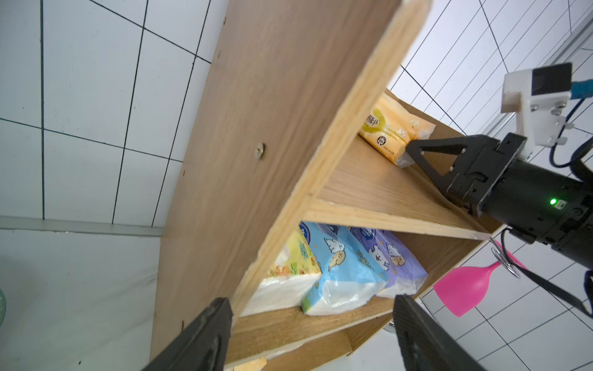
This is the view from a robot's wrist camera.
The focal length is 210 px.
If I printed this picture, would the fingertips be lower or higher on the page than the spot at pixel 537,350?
higher
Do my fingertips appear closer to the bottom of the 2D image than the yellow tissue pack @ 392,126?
yes
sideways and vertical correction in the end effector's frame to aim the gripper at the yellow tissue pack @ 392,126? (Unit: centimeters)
right: 9.8 cm, then up: 3.8 cm
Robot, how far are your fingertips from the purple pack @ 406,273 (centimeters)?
roughly 23.2 cm
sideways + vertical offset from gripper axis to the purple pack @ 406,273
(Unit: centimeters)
right: 13.3 cm, then down: 13.4 cm
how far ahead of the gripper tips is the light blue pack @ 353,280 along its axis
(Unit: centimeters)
roughly 9.2 cm
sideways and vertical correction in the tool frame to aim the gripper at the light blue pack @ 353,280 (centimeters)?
right: 4.9 cm, then down: 9.4 cm
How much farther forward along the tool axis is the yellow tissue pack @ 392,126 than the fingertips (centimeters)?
roughly 17.7 cm
